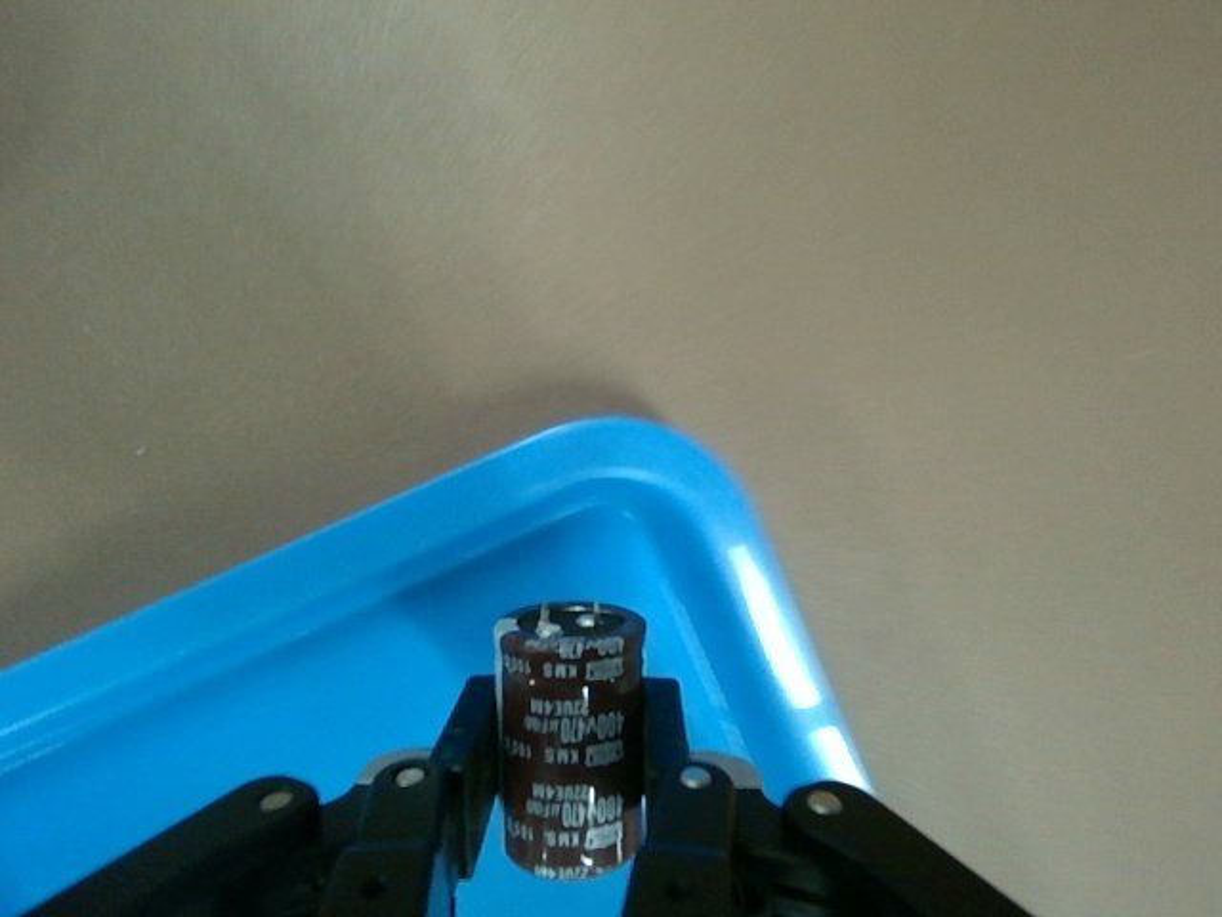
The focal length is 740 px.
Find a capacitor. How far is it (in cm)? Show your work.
Location: (566, 736)
Endpoints: (569, 602), (569, 879)
Size in pixels = 879 - 602 = 277 px
Real size: about 5.1 cm
Depth = focal length * real size / size in pixels = 740 * 5.1 / 277 = 13.6 cm
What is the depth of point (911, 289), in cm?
19.7
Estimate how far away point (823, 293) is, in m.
0.195
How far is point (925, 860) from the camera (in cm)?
9.6
